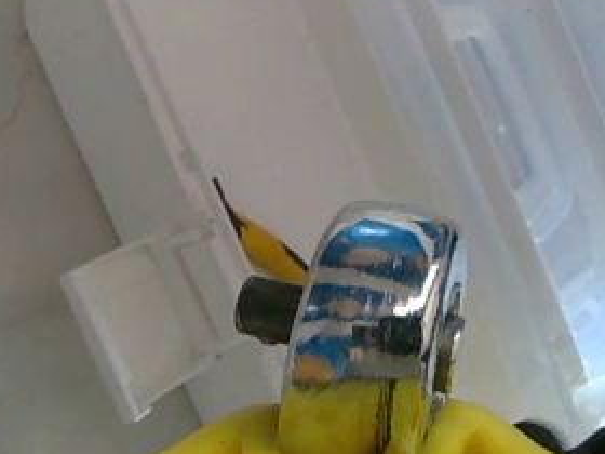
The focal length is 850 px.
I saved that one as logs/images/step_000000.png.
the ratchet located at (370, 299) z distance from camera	81 mm
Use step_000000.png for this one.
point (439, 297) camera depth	82 mm
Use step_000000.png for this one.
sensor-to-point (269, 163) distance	373 mm
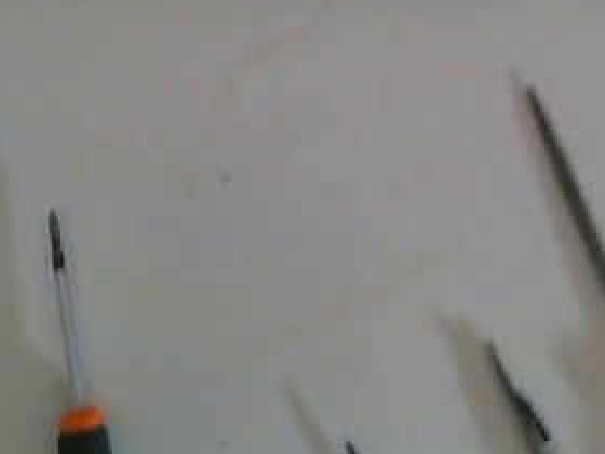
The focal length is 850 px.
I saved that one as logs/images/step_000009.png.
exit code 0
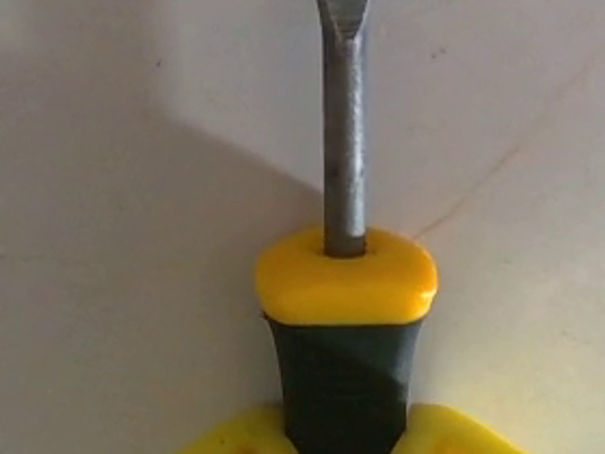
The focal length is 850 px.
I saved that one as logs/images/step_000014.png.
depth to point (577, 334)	92 mm
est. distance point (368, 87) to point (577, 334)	36 mm
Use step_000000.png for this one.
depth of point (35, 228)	305 mm
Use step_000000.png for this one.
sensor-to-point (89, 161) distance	314 mm
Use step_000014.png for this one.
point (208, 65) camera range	80 mm
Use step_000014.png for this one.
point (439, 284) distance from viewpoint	90 mm
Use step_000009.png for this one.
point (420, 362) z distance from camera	235 mm
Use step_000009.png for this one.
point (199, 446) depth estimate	228 mm
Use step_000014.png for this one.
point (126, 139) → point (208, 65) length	11 mm
